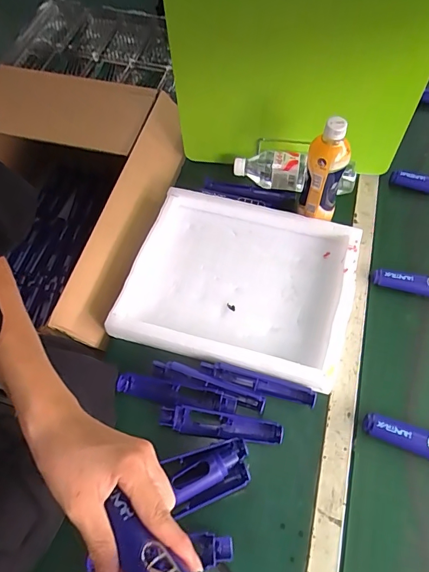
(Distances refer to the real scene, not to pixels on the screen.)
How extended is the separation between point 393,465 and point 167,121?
738 millimetres

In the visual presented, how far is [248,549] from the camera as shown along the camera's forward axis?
52.0cm

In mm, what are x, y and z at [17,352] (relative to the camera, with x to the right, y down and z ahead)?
(-165, 56, 358)

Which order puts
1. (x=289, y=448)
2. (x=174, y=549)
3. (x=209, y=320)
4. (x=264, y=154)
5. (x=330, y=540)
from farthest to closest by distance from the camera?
(x=264, y=154), (x=209, y=320), (x=289, y=448), (x=330, y=540), (x=174, y=549)

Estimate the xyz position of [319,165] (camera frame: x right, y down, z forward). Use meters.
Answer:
(0.159, -0.181, 0.613)

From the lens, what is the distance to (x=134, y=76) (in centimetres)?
121.8

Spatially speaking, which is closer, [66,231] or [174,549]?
[174,549]

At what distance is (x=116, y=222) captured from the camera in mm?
770

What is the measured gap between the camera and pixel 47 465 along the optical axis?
31.6 cm

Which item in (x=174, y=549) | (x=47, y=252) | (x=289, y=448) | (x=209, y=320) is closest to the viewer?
(x=174, y=549)

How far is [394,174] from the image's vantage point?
77.5cm

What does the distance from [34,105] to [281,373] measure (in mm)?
783

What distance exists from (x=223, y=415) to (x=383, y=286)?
0.342 metres

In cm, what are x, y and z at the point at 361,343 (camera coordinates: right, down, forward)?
(23.4, 9.3, 64.2)

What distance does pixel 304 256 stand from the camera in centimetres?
69.5

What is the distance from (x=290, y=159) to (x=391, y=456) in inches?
20.45

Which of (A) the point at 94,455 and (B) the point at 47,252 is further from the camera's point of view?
(B) the point at 47,252

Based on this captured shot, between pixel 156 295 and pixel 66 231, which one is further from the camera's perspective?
pixel 66 231

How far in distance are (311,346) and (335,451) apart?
149mm

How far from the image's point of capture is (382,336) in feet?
2.144

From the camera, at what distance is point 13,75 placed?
94.7cm

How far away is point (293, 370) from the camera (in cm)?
58.3

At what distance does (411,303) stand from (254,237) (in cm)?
28.9
